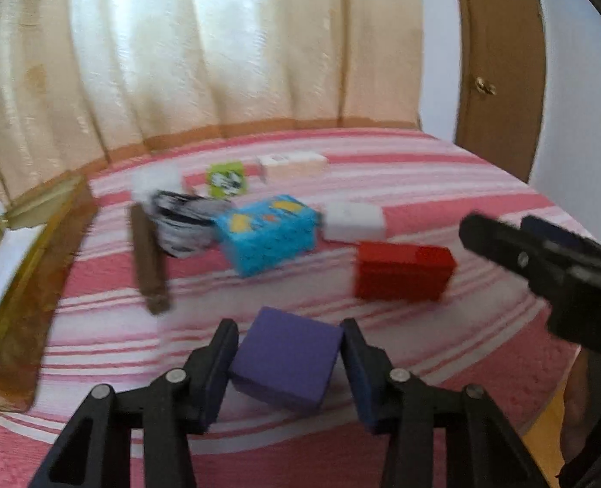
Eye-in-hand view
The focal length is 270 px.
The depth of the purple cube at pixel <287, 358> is 9 cm.
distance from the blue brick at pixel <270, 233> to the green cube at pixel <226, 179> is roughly 13 cm
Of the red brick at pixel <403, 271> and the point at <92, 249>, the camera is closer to the red brick at pixel <403, 271>.
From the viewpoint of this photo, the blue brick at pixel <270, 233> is 17 cm away.
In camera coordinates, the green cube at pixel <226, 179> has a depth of 27 cm.
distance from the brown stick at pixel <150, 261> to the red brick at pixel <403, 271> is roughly 16 cm
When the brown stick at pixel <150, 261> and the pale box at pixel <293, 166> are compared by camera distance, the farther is the pale box.
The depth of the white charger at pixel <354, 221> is 20 cm.
